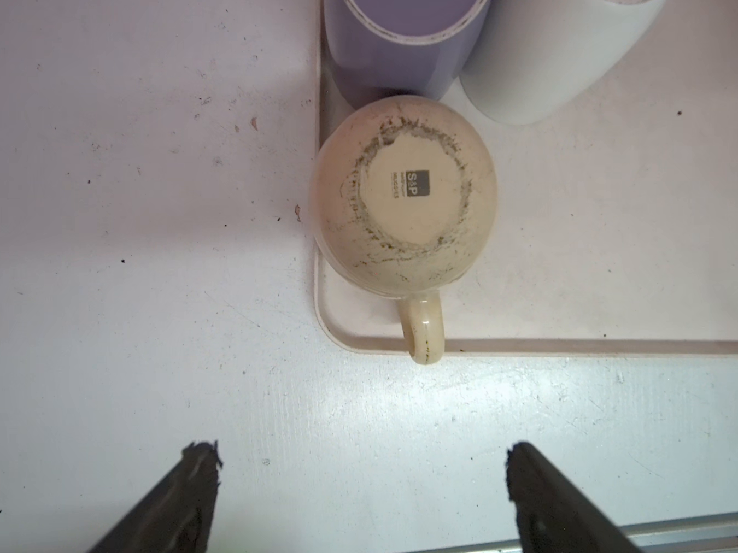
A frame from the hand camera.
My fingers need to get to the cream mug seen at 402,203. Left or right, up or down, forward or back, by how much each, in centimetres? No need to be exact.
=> right by 2, then up by 3, then forward by 10
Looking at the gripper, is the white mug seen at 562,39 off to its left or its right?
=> right
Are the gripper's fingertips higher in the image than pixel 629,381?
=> no
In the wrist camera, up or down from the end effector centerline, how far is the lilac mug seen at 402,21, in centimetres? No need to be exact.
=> up by 10
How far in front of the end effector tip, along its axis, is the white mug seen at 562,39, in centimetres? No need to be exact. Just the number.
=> 13
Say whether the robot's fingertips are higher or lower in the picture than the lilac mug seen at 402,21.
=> lower
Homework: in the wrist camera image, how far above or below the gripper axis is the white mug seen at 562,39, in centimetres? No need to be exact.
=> up by 10
